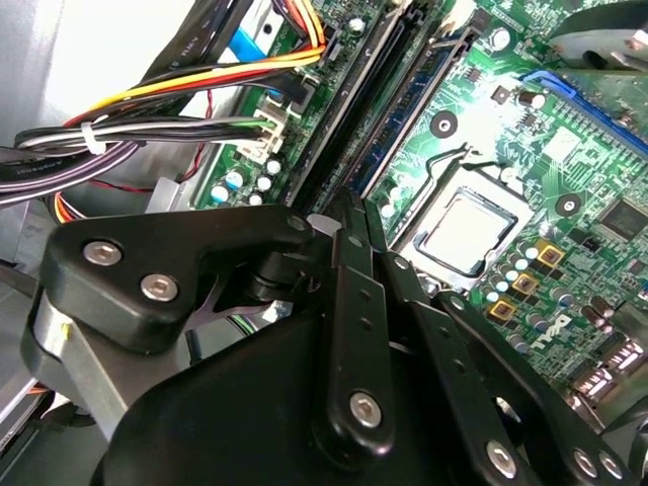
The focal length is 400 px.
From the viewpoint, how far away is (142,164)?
200mm

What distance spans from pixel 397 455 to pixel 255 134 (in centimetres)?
11.7

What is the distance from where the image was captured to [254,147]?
0.511 ft

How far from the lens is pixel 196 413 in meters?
0.059

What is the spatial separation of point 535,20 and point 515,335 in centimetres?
15.7

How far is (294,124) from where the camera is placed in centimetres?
17.4

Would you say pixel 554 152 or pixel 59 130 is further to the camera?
pixel 554 152

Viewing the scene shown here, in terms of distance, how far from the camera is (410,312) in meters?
0.102

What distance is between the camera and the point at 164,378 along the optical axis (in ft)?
0.233

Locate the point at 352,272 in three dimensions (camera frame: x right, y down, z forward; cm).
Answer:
(0.8, 0.8, 10.2)

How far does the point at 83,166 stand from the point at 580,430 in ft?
0.516

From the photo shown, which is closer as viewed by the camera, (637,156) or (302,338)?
(302,338)

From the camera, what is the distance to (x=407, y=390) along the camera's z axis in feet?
0.275

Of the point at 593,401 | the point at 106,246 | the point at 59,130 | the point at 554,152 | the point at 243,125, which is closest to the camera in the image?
the point at 106,246

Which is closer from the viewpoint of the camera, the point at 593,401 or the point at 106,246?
the point at 106,246

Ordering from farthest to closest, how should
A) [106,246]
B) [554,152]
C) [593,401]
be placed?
[593,401] > [554,152] > [106,246]

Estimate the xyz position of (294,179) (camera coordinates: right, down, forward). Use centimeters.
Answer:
(-1.2, -2.6, 17.3)

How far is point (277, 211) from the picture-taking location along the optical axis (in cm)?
11.7

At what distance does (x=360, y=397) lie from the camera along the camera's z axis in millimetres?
67

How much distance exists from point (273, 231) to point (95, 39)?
142 mm

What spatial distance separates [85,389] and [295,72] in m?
0.114

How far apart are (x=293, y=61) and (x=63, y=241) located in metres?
0.092

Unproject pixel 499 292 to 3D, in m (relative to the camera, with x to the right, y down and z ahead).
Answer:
(0.092, 0.028, 0.209)
